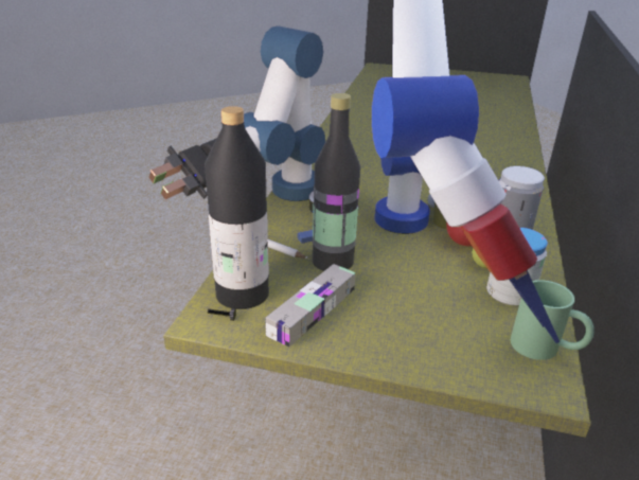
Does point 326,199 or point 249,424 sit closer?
point 326,199

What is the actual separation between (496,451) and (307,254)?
0.94 metres

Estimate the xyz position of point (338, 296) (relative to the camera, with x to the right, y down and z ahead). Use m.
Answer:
(0.030, 0.090, 0.926)

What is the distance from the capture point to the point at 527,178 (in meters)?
1.03

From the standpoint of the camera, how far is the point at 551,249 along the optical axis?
3.610 ft

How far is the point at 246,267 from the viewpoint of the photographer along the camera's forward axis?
877 mm

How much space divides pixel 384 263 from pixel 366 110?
847 millimetres

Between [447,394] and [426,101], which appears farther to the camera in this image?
[447,394]

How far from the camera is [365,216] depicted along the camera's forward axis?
119.2cm

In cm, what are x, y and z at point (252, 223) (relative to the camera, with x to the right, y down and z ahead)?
(-9.8, -2.5, 84.4)

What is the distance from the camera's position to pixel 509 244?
1.862 ft

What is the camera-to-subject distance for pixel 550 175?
222.3 cm

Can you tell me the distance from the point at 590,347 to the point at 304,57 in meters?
0.90

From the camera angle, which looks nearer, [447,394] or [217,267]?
[447,394]

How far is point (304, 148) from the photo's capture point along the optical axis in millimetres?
1183

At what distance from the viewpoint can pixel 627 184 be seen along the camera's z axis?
1.25m

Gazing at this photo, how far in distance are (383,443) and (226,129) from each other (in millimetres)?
1137
